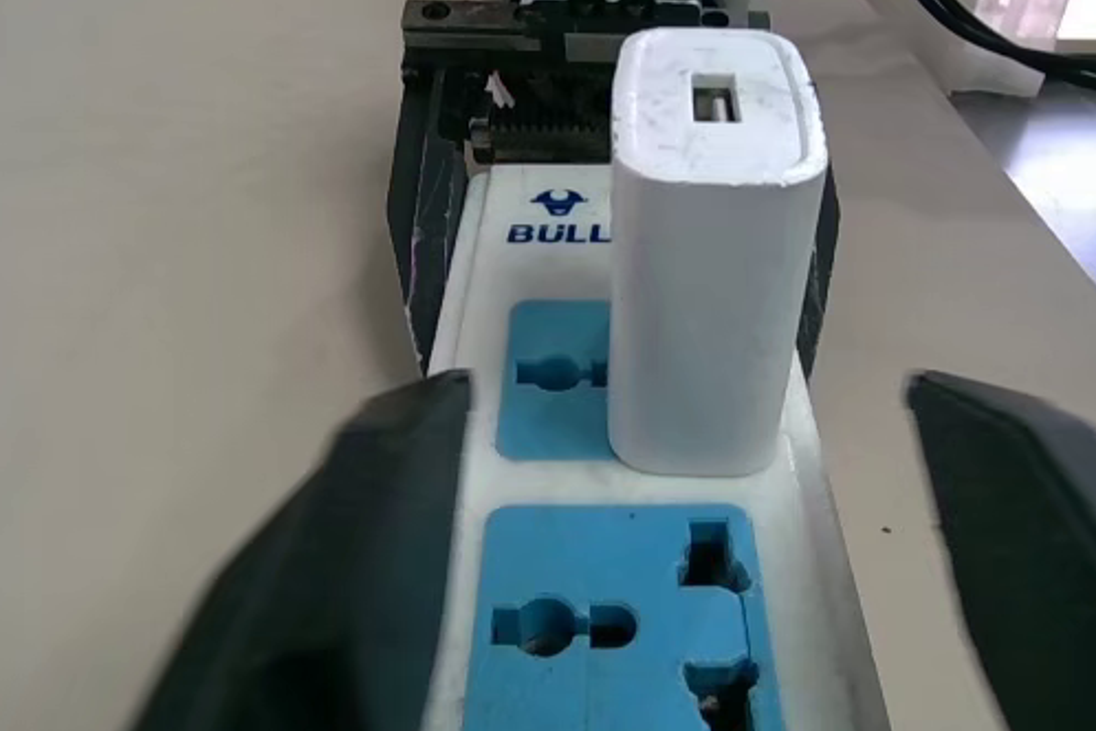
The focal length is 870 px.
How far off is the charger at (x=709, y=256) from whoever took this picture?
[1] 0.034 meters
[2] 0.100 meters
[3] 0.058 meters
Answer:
2
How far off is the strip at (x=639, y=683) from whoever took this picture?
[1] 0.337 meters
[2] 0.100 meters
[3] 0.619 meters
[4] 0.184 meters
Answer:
2
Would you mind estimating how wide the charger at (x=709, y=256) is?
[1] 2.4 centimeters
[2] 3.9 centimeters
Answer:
1
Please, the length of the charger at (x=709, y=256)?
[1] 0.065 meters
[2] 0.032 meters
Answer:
1
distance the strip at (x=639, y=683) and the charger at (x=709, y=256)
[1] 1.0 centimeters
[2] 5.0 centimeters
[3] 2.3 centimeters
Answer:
2
